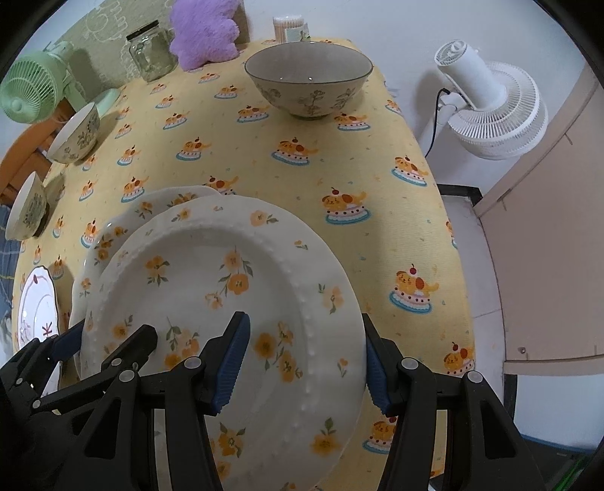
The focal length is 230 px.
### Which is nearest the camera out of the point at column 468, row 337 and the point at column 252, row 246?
The point at column 252, row 246

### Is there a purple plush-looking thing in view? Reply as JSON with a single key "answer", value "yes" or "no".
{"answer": "yes"}

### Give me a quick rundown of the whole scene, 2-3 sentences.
A black gripper is at a table with a yellow cloth printed with cartoon animals, with white orange-flowered plates up close in front of it. Patterned bowls sit at the far end and left side of the table, along with a glass jar and a fluffy purple item at the back. There's a green fan at the upper left and a white fan off the right side of the table, near a pale pinkish door or panel.

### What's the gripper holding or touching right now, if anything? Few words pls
A white plate with orange flowers

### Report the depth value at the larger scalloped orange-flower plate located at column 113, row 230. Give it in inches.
6.1 inches

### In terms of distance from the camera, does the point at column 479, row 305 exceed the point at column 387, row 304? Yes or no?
Yes

